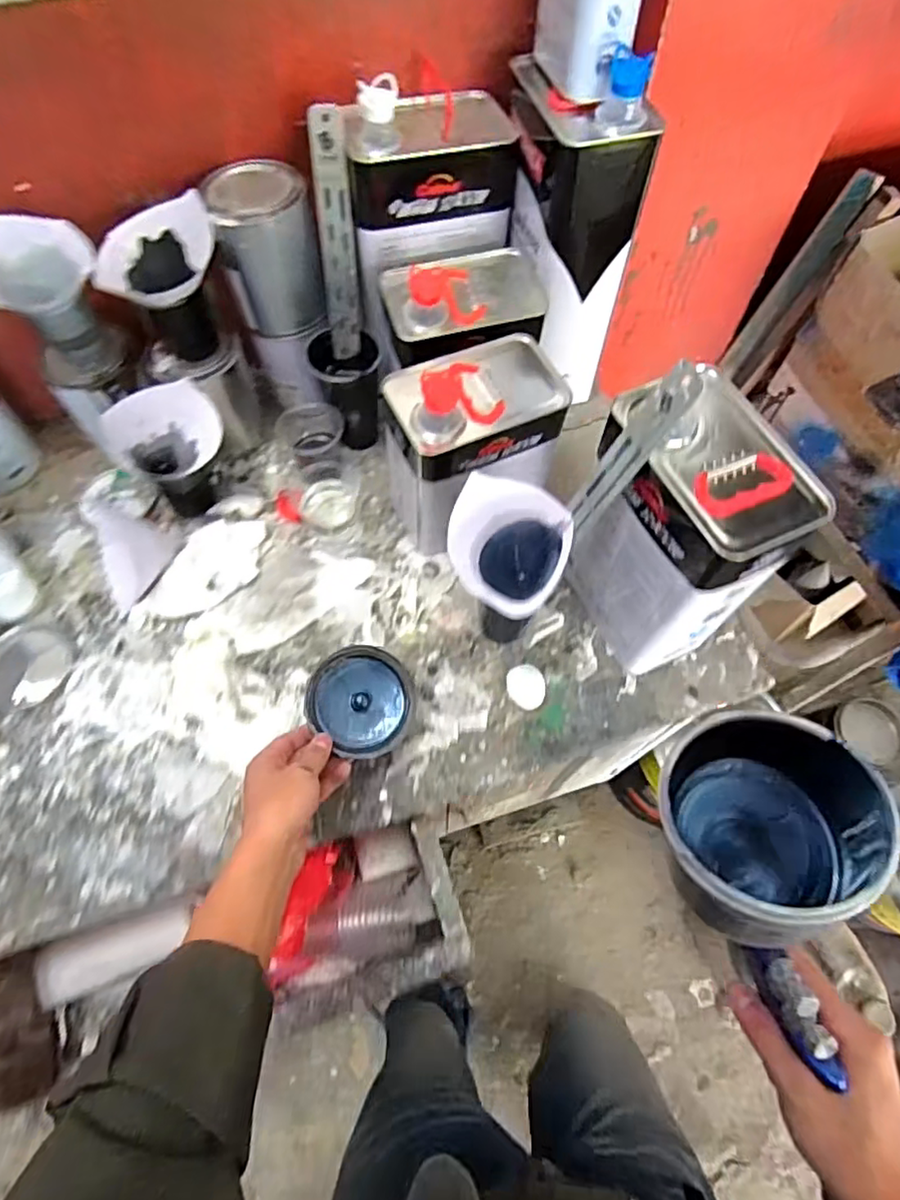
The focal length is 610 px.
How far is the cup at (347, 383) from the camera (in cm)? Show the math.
Edges: (363, 330), (363, 450)
Real span ≈ 14.7 cm
Span in pixels = 450 − 330 = 120 px
Depth = focal length × real span / span in pixels = 610 × 14.7 / 120 = 74.7 cm
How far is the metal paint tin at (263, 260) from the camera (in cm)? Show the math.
Edges: (244, 160), (298, 335)
Real span ≈ 20.2 cm
Span in pixels = √((298 − 244)² + (335 − 160)²) = 183 px
Depth = focal length × real span / span in pixels = 610 × 20.2 / 183 = 67.3 cm
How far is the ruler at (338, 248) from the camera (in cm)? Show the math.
Edges: (323, 103), (347, 360)
Real span ≈ 27.3 cm
Span in pixels = √((347 − 323)² + (360 − 103)²) = 258 px
Depth = focal length × real span / span in pixels = 610 × 27.3 / 258 = 64.5 cm
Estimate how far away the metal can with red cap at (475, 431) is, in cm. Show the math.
Edges: (445, 356), (445, 553)
Real span ≈ 21.4 cm
Span in pixels = 553 − 356 = 197 px
Depth = focal length × real span / span in pixels = 610 × 21.4 / 197 = 66.3 cm
